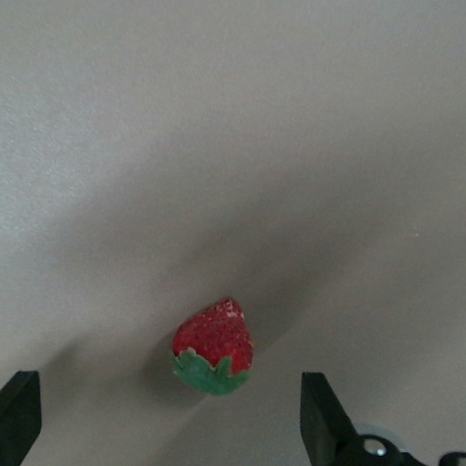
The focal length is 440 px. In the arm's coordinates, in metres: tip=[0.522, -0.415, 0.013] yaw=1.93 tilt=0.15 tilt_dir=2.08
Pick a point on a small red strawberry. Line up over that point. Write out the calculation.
Small red strawberry: pixel (213, 346)
Going straight down, the gripper lands at: (169, 371)
Error right in the picture ≈ 0.015 m
Error up in the picture ≈ 0.012 m
Picture right, in the arm's axes = (cos(yaw), sin(yaw)) = (cos(1.93), sin(1.93)) = (-0.352, 0.936)
Picture up, in the arm's axes = (-sin(yaw), cos(yaw)) = (-0.936, -0.352)
Move = error right × picture right + error up × picture up = 0.015 × (-0.352, 0.936) + 0.012 × (-0.936, -0.352) = (-0.017, 0.010) m
New position = tip + move = (0.522, -0.415) + (-0.017, 0.010) = (0.505, -0.405) m
Length of the move = √((-0.017)² + 0.010²) = 0.01972 m
Lined up already (within 0.02 m)? 0.01972 < 0.02, so yes
